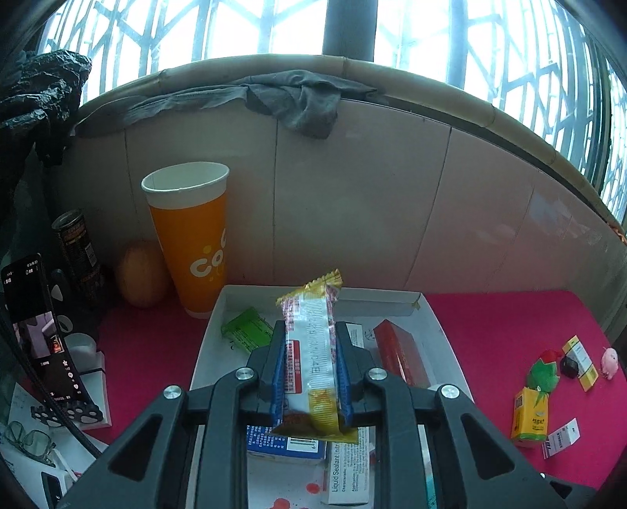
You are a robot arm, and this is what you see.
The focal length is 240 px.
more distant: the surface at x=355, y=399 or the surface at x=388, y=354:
the surface at x=388, y=354
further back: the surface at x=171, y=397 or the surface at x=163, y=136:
the surface at x=163, y=136
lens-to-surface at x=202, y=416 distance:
64 millimetres
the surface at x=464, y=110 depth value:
222 millimetres
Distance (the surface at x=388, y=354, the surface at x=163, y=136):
336 millimetres
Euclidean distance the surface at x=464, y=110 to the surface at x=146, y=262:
445 millimetres
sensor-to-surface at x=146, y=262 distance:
234 millimetres
